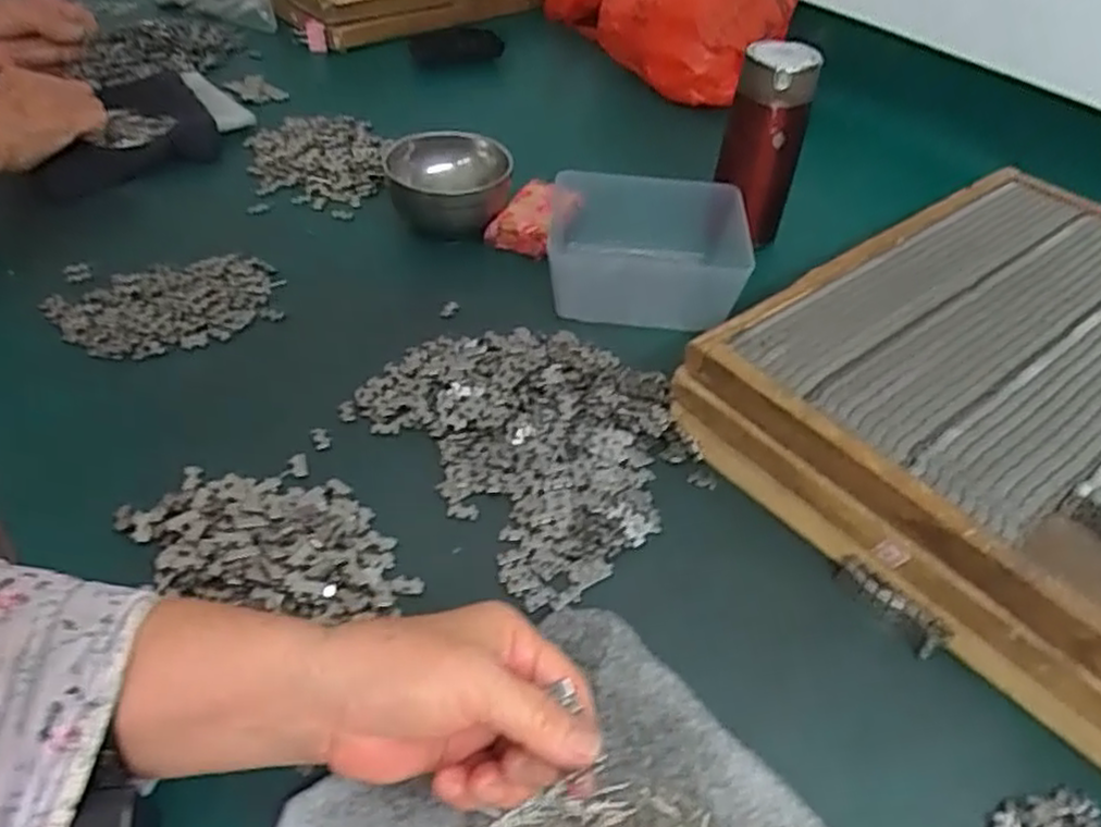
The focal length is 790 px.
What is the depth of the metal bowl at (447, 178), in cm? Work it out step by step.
Opposite edges: (383, 171), (512, 171)
Real size ≈ 11.3 cm
Size in the image = 512 − 383 = 129 px
Distance from the camera = focal length × real size / size in the image = 790 × 11.3 / 129 = 69.2 cm
